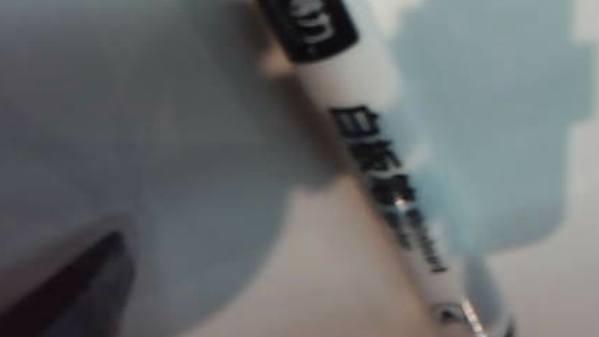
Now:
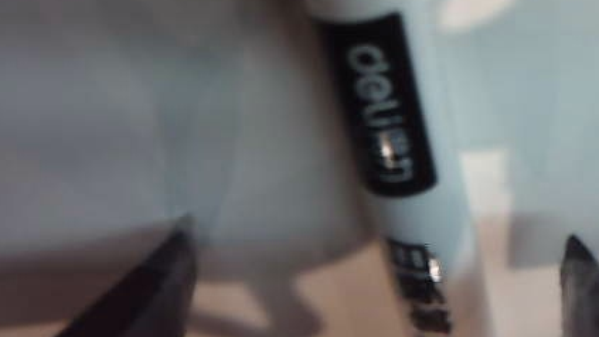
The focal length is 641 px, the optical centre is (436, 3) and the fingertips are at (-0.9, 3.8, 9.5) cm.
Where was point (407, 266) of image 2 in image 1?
[355, 134]
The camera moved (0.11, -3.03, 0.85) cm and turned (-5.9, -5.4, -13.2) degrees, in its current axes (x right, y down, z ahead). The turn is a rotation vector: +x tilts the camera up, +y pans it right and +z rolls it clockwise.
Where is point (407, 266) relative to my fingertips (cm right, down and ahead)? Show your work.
In image 1: (355, 134)
Lens distortion: small
With the camera's turn undone = (355, 134) rotated by (5.9, 5.4, 13.2) degrees = (396, 52)
Shift in y = 52 - 266 = -214 px
Pixels from centre = 52 - 3 = 49 px
Depth = (focal length × move down - pixels from centre × move ahead) / shift = (641 × (-3.03) - 49 × 0.85) / (-214) = (-1942.23 - 41.65) / (-214) = -1983.88 / (-214) = 9.3 cm
Right of the camera = (x - centre x) × depth / focal length = (407 - 436) × 9.3 / 641 = -0.4 cm
Down from the camera = (y - centre y) × depth / focal length = (266 - 3) × 9.3 / 641 = 3.8 cm
From the fingertips = (right, down, depth) - fingertips = (-0.4, 3.8, 9.3) - (-0.9, 3.8, 9.5) = (0.5, 0.0, -0.2) cm
Would the fingertips close on that exact spot? yes
